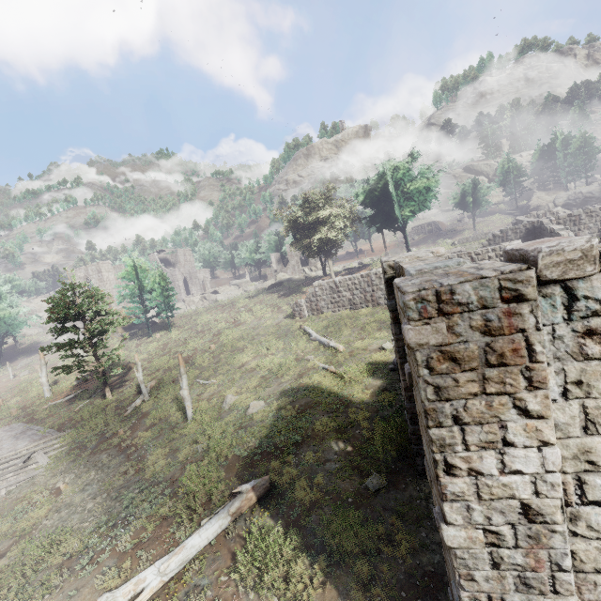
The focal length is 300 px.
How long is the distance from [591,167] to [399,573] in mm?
66992

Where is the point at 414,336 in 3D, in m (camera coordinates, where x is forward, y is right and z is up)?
(3.39, 1.29, -0.41)

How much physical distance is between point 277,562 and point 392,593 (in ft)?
8.60

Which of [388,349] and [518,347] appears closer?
[518,347]

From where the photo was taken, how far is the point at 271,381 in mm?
17641

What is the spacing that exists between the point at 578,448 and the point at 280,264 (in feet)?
217

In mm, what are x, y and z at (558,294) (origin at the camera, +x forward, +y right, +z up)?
(3320, 2848, 67)

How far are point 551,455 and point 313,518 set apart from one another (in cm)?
704

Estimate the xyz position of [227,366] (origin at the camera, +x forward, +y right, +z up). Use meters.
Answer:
(21.92, -5.31, -4.83)

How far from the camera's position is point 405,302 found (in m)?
3.37

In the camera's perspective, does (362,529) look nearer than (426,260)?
No

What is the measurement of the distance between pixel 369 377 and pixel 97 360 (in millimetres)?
20432

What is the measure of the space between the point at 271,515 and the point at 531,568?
6920 millimetres

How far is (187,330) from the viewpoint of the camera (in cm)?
3600

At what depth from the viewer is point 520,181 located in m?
56.4

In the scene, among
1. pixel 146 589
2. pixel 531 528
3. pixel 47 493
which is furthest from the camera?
pixel 47 493

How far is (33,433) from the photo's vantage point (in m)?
21.3

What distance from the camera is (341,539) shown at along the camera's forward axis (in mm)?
7340

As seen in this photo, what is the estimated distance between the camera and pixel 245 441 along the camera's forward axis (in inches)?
455

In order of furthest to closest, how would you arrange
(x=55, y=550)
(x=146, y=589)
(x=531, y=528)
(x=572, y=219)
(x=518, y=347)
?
(x=572, y=219) → (x=55, y=550) → (x=146, y=589) → (x=531, y=528) → (x=518, y=347)

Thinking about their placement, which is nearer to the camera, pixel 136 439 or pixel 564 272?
pixel 564 272

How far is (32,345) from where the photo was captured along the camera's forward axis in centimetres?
5841

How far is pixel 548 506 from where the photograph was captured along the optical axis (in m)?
3.44
